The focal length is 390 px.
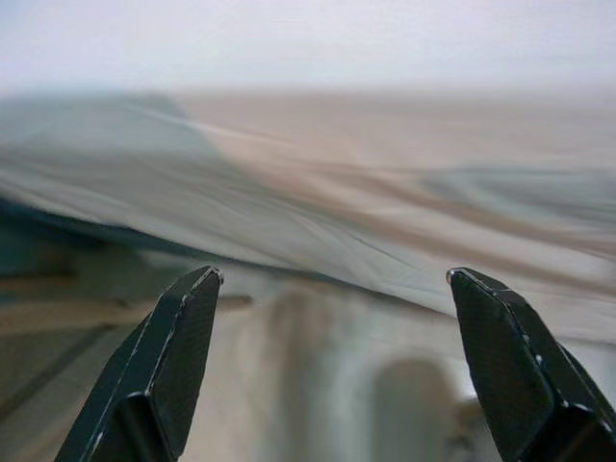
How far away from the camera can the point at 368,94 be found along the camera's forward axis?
0.475 ft

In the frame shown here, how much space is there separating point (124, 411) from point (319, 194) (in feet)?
0.542

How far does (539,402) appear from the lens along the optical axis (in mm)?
69

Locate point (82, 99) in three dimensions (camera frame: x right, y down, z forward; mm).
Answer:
(-119, -68, 201)

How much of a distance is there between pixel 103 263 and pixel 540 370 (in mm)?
924

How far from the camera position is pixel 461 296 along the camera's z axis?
0.107 m

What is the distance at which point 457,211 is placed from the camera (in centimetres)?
18.6

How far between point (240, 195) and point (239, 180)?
2.0 cm

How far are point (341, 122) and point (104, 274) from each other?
0.840 meters

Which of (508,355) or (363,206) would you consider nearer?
(508,355)

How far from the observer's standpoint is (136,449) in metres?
0.070

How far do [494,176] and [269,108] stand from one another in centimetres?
9.8

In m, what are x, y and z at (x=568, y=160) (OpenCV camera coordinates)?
(0.092, -0.025, 0.137)

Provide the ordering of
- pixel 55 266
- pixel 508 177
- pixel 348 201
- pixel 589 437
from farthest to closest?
1. pixel 55 266
2. pixel 348 201
3. pixel 508 177
4. pixel 589 437

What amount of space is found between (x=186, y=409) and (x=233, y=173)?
0.526 feet

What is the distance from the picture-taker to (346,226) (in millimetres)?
247

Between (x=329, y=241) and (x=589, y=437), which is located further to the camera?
(x=329, y=241)

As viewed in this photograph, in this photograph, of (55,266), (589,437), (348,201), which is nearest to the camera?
(589,437)

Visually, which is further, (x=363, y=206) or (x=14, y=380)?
(x=14, y=380)

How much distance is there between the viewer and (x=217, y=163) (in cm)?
22.1

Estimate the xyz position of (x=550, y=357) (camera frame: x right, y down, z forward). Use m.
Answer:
(0.044, 0.023, 0.070)

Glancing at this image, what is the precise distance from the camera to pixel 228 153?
8.19 inches

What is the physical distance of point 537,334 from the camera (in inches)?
2.96
